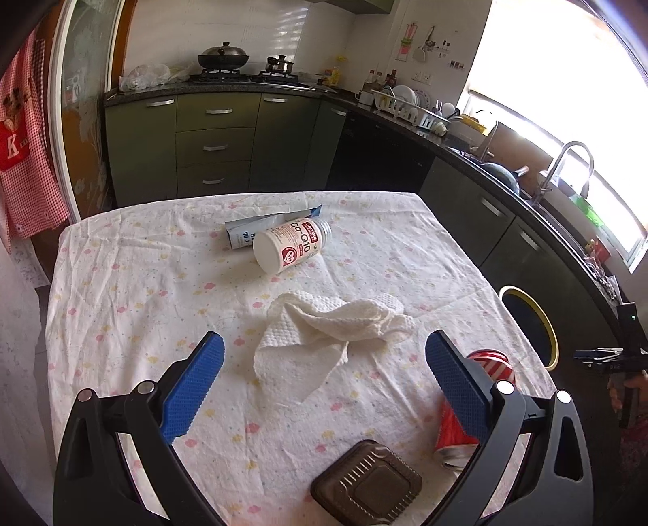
- Range to the spot at pixel (258,95)?
- I'd estimate 1110 mm.
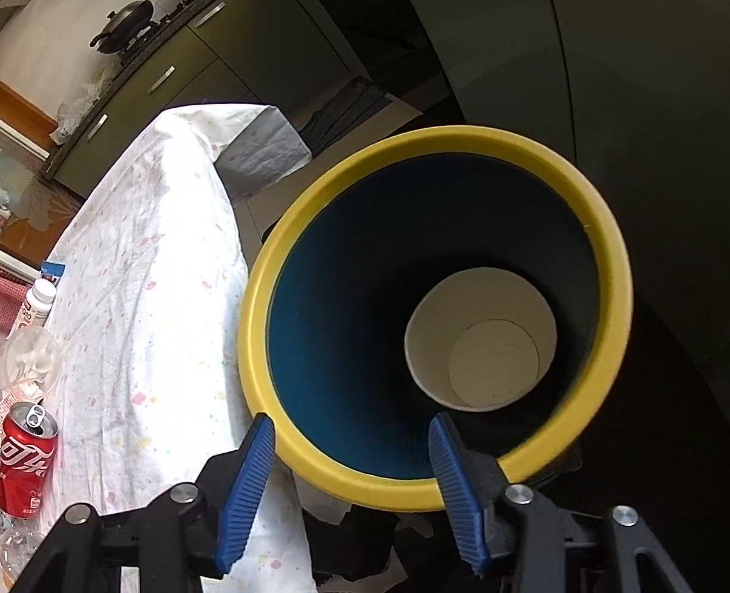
- Range to the spot at pixel (595,389)?
- I'd estimate 129 mm.
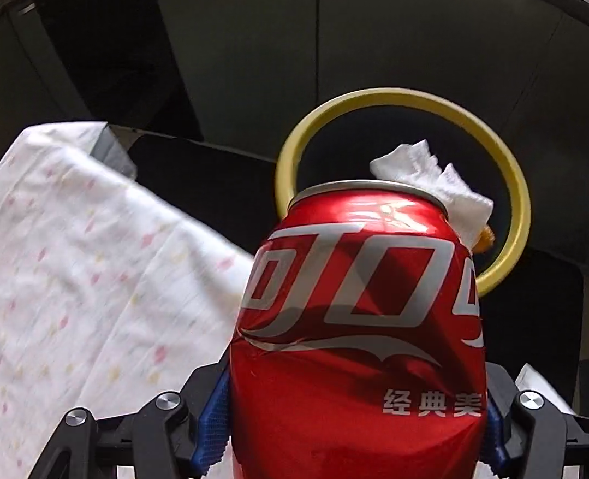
- Range to the spot at pixel (309,391)?
- I'd estimate 73 mm.
